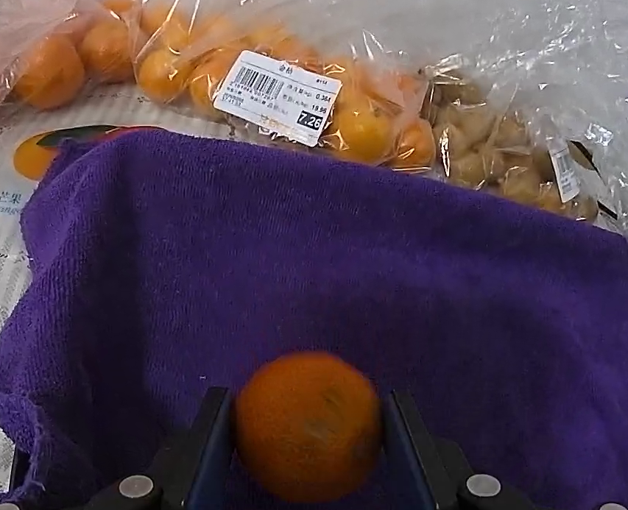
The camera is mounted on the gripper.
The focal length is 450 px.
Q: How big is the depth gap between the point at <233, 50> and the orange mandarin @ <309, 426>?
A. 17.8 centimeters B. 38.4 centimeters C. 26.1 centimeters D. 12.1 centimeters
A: D.
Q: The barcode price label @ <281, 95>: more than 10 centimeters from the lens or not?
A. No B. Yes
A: B.
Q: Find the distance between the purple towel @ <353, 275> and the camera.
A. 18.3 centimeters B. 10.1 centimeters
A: A.
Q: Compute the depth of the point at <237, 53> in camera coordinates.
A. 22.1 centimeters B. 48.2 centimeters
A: A.
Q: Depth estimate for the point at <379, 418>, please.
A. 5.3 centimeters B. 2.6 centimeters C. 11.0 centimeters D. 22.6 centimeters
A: C.
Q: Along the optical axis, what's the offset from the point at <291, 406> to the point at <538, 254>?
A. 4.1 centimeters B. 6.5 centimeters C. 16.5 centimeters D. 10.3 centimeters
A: D.
